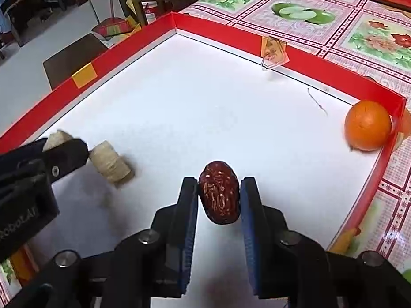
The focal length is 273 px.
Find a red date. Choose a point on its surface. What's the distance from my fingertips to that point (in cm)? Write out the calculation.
Where the fingertips would meet: pixel (218, 193), depth ≈ 12.9 cm
Red date: pixel (219, 198), depth ≈ 11.1 cm
Ahead = object depth - fingertip depth = 11.1 - 12.9 = -1.8 cm
Right of the fingertips ≈ 0.0 cm
Down from the fingertips ≈ -0.3 cm
Straight-line distance = √(ahead² + right² + down²) = √((-1.8)² + 0.0² + (-0.3)²) = 1.8 cm
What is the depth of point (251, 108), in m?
0.200
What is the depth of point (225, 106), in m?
0.205
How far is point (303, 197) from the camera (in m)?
0.146
